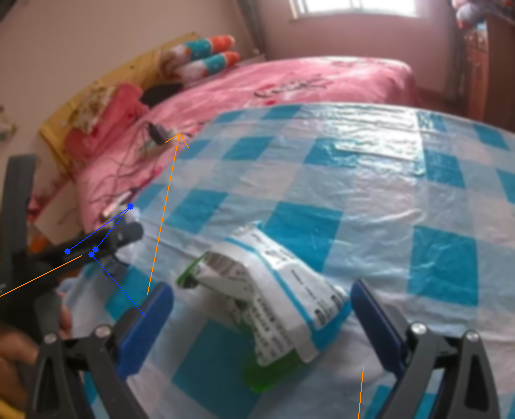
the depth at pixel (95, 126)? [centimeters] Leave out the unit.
114.5
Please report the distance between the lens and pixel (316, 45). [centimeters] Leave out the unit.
195.2
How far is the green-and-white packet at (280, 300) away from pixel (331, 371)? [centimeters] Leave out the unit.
5.4
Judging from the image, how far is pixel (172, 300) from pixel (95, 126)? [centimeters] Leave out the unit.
162.7
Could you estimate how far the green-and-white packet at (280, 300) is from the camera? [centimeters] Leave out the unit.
9.2
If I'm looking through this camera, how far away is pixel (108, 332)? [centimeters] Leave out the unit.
5.9
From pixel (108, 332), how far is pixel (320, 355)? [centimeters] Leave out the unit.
10.4
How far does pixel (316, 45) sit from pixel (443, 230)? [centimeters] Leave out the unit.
269.8
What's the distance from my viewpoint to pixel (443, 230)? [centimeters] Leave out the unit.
12.0
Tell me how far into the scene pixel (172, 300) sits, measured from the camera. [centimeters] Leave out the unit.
10.6
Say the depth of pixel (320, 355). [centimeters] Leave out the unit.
9.8
